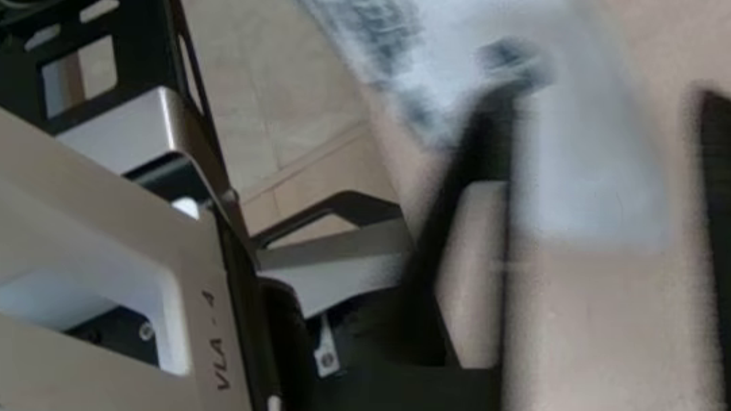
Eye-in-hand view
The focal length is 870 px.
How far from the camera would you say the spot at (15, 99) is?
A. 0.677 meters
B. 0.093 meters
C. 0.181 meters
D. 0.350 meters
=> A
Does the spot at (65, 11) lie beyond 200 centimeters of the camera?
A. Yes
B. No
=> B
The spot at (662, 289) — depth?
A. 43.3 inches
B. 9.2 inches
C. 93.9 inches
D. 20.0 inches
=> B
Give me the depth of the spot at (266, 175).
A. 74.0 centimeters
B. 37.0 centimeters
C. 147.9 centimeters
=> C
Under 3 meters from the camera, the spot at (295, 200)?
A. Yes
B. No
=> A
